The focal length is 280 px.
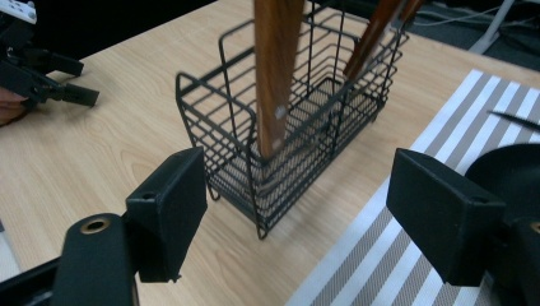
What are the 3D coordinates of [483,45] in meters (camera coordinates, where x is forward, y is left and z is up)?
(1.505, -1.172, 0.588)

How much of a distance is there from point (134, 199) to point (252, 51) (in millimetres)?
179

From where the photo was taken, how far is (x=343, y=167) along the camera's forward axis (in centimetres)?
29.8

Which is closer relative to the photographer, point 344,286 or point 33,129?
point 344,286

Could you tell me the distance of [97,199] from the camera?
285mm

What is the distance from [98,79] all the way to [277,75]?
0.430 m

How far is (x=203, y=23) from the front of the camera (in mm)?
536

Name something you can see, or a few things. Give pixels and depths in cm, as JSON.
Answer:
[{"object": "handles", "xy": [277, 77], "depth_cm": 10.3}]

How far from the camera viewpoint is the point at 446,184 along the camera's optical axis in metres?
0.074

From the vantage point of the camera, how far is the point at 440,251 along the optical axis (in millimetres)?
76

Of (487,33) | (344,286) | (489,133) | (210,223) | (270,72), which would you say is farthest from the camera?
(487,33)

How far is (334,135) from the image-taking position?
0.250 m

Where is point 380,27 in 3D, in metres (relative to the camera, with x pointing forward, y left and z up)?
(0.155, -0.062, 0.071)

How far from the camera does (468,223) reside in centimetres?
6.7

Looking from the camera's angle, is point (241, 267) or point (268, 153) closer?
point (268, 153)

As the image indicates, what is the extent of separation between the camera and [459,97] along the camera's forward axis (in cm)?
36.4

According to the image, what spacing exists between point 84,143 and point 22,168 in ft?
0.224

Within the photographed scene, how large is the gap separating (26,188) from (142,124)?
13.8 cm
